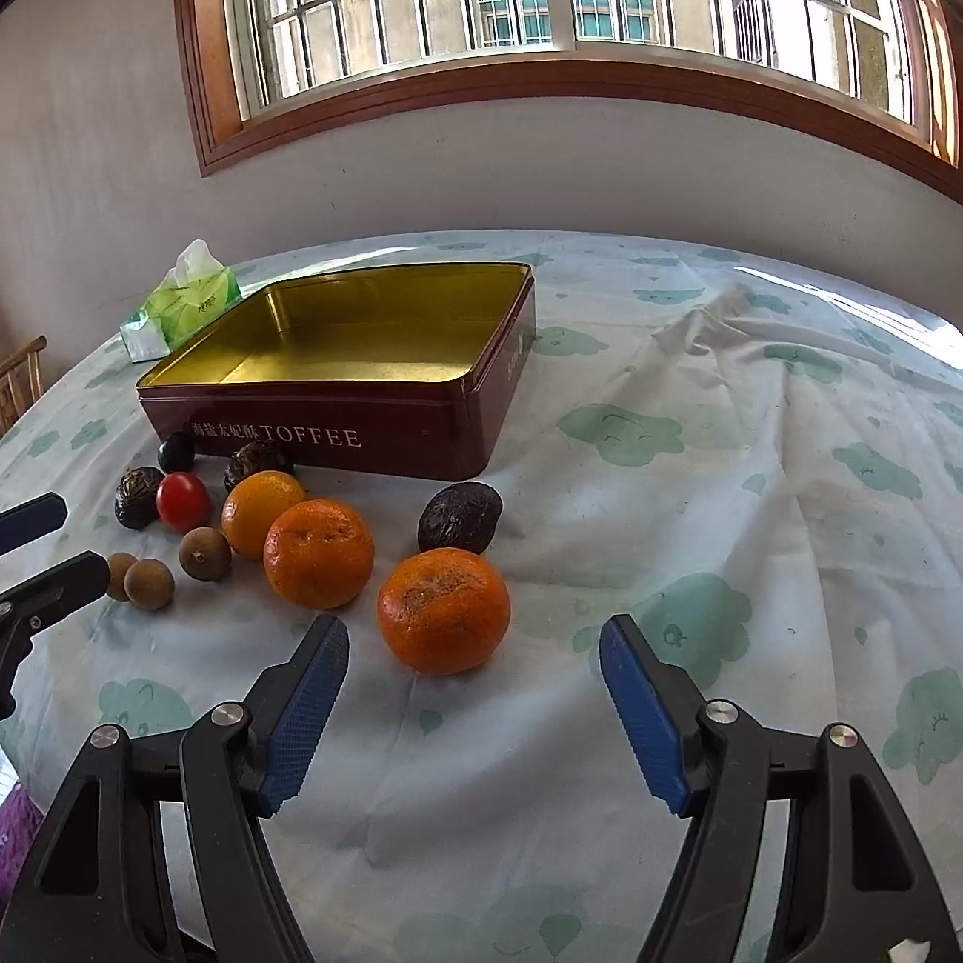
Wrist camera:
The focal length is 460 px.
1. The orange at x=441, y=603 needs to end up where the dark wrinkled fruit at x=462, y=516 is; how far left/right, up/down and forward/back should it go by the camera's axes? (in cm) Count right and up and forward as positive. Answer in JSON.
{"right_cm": 0.5, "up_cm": 2.4, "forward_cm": 3.1}
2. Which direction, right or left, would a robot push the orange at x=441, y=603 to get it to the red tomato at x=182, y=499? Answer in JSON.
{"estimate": "left"}
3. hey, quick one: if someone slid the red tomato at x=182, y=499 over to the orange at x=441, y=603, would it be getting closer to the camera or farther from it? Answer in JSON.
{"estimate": "closer"}
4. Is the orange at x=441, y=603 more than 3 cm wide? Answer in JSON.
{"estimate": true}
